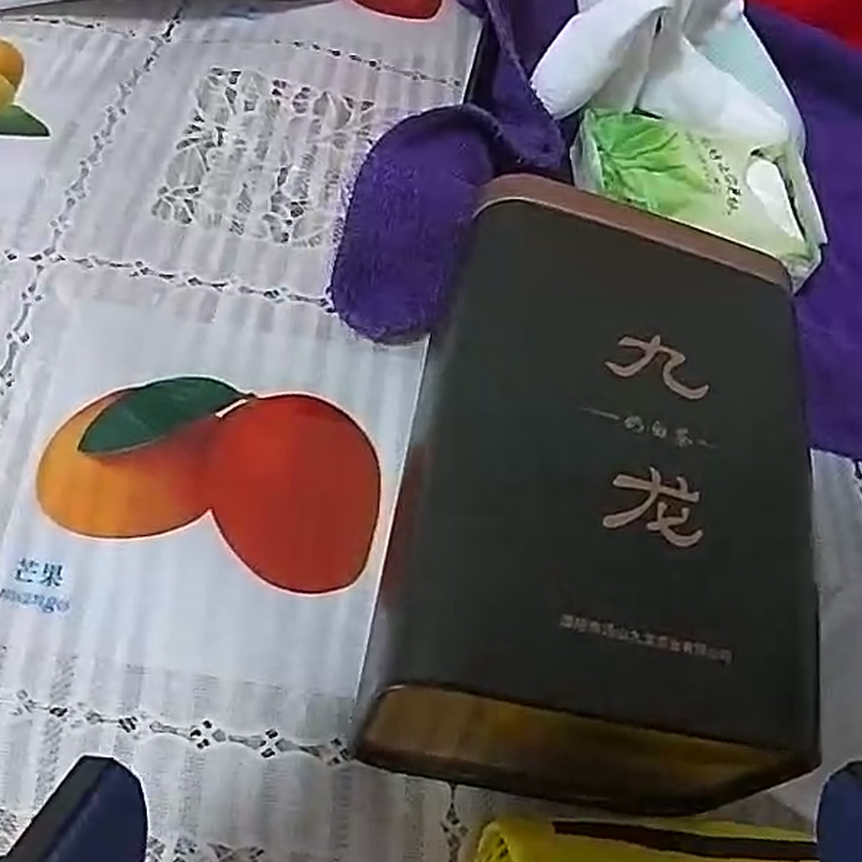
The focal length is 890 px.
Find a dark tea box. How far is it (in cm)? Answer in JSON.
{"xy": [598, 618], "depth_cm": 14.3}
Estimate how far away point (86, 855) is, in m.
0.091
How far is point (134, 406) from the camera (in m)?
0.208
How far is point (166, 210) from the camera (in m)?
0.239
